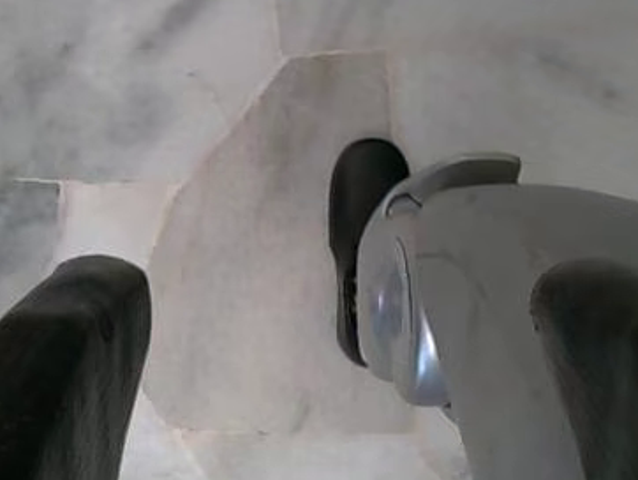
| point 289,232 camera range | 62.7 cm |
| point 55,22 range from camera | 59.7 cm |
| point 185,463 camera depth | 65.1 cm |
| which nearer point 182,122 vs point 44,309 | point 44,309 |
| point 122,240 depth from viewpoint | 62.5 cm |
| depth to point 78,166 | 61.5 cm |
| est. distance point 289,232 to point 55,22 | 26.5 cm |
